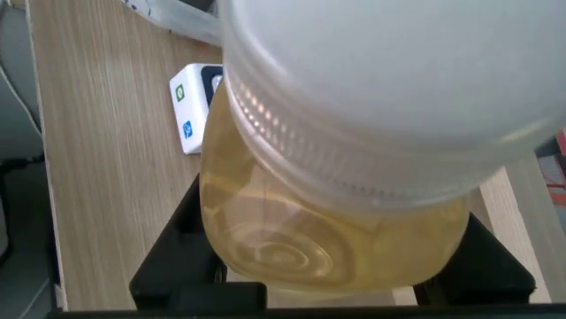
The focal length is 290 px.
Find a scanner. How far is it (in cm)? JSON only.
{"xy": [195, 105], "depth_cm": 32.5}
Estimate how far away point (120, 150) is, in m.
0.308
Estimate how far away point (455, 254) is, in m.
0.073
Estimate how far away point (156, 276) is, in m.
0.069
